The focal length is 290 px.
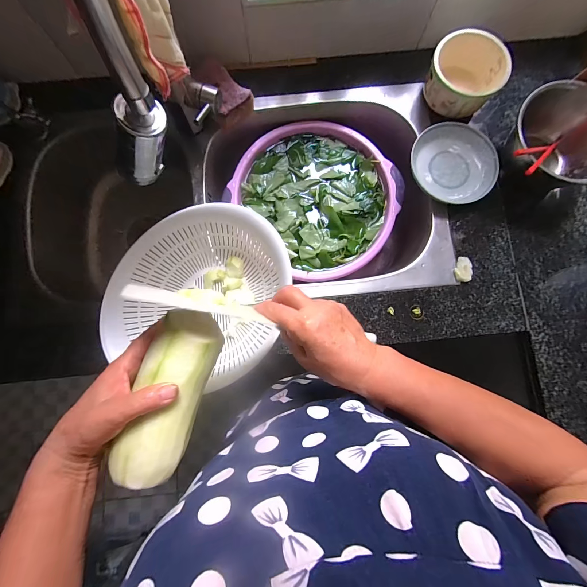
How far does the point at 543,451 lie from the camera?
250 mm

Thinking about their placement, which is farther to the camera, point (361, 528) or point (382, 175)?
point (382, 175)

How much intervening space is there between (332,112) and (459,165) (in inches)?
10.53

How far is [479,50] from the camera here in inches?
20.41

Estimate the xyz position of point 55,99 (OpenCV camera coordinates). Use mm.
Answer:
(-445, -363, 542)

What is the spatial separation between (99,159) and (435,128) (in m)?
0.689

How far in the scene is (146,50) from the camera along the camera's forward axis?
0.857 feet

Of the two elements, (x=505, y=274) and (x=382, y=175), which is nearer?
(x=505, y=274)

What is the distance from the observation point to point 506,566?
0.159m

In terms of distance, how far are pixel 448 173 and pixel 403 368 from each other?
1.364 ft

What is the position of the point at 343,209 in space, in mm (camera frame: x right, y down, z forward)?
(100, -169, 580)

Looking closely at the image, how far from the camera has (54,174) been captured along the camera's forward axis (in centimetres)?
57.3

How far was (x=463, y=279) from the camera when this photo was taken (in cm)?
50.2

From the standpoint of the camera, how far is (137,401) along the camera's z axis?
264mm

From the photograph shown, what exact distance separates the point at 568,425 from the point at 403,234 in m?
0.433

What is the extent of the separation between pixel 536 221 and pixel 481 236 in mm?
98

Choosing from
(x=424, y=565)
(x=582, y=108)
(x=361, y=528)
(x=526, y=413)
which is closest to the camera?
(x=424, y=565)

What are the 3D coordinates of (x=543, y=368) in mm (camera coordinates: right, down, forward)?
(423, 126, 491)

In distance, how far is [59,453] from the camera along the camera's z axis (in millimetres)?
259

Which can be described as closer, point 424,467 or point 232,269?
point 424,467

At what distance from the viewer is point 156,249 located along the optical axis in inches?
17.76

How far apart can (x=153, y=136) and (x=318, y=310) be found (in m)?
0.246

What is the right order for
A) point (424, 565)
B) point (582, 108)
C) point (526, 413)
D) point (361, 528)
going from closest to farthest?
point (424, 565)
point (361, 528)
point (526, 413)
point (582, 108)
